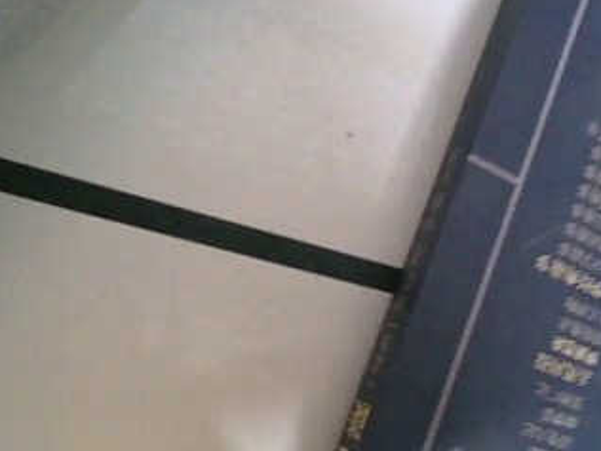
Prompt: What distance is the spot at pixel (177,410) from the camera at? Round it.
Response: around 10 centimetres

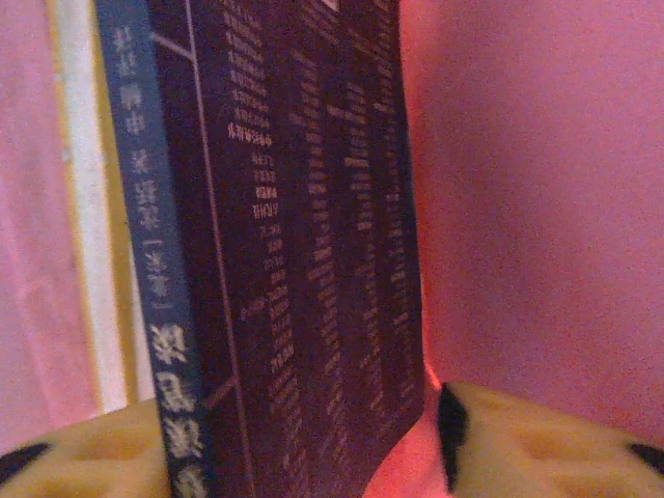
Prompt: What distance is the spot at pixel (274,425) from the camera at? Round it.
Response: around 7 centimetres

